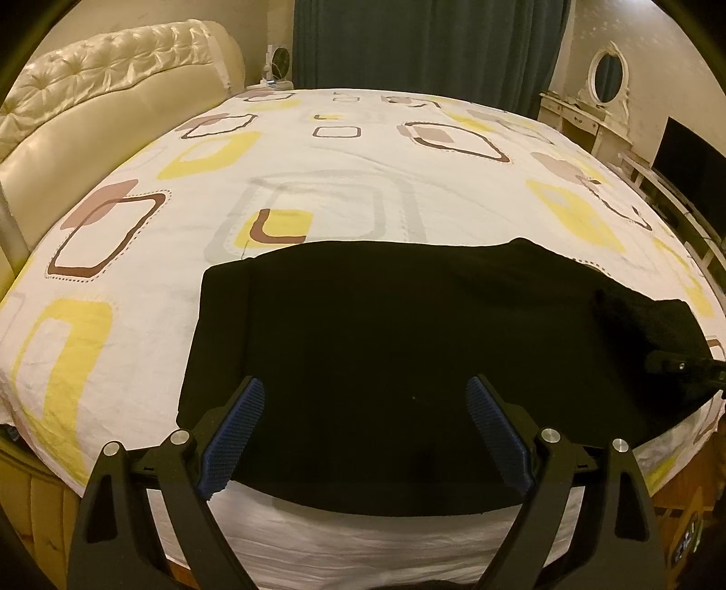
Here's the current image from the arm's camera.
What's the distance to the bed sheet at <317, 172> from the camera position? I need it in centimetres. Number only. 39.9
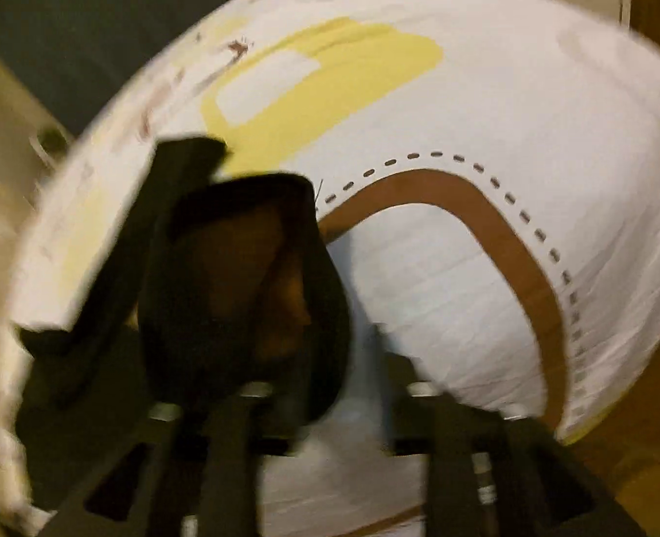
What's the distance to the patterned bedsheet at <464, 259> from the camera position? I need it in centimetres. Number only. 11.1
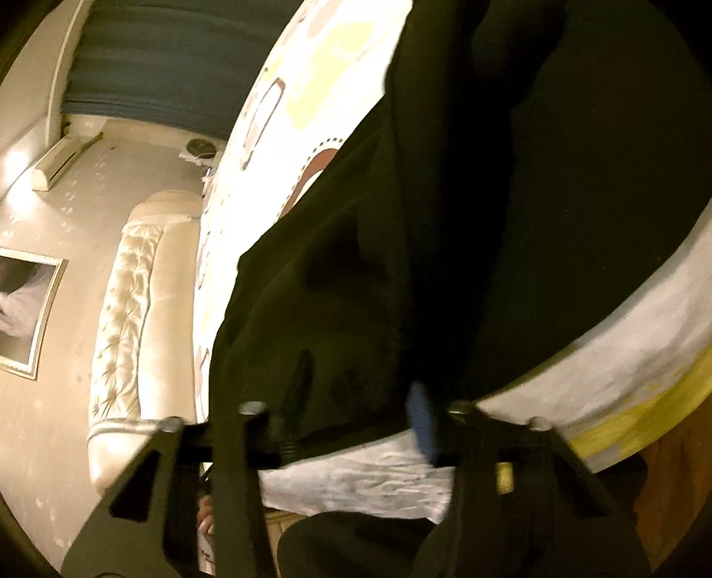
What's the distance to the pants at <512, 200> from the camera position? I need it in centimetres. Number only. 9.3
